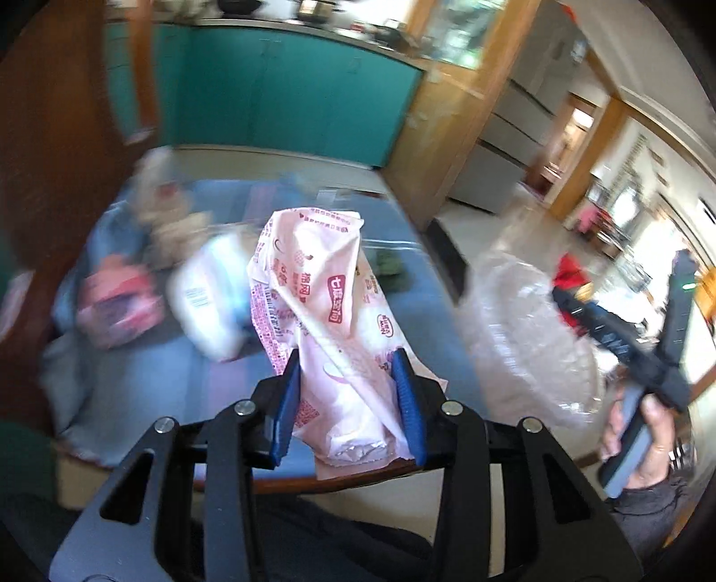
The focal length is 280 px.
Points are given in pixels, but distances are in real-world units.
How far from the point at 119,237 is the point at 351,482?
0.354 meters

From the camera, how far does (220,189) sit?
1.173ft

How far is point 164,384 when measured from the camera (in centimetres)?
17.5

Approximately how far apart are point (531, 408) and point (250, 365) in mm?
276

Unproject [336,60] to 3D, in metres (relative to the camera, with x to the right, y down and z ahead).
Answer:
(-0.051, -1.193, 1.076)

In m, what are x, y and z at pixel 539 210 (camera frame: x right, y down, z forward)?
(2.679, -1.080, 3.015)

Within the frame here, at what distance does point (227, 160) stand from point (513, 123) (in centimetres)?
177.7

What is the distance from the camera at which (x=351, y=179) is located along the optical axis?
1.503 metres

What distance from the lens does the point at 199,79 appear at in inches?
37.85

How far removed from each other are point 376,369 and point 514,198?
3.518m

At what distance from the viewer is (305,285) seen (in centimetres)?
12.3

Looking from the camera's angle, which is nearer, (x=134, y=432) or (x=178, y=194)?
(x=134, y=432)

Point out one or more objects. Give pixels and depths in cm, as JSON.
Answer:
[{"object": "worktop", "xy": [148, 381], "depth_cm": 17.1}, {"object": "pink packet", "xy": [119, 302], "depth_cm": 16.3}, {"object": "crumpled pink-and-white wrapper", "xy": [320, 309], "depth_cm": 12.0}, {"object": "white packet", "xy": [206, 296], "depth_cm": 19.8}]

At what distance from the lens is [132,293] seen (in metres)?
0.169

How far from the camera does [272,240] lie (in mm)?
129

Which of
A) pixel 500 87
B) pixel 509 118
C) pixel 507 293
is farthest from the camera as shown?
pixel 509 118

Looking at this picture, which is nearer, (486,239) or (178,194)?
(178,194)

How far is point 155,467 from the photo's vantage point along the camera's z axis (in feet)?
0.149
